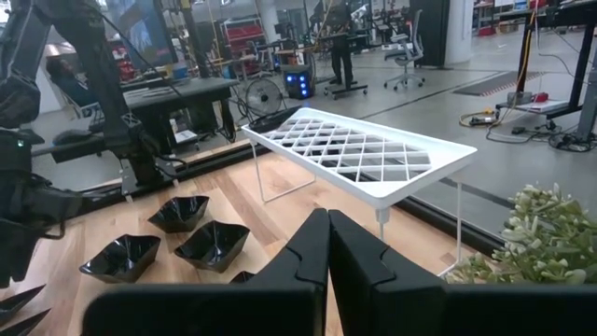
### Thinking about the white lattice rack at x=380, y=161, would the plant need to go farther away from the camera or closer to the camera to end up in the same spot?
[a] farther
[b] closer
a

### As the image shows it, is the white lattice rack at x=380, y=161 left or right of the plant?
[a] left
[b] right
a

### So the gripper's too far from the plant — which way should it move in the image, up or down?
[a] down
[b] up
a

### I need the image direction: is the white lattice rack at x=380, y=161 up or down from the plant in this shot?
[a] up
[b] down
a

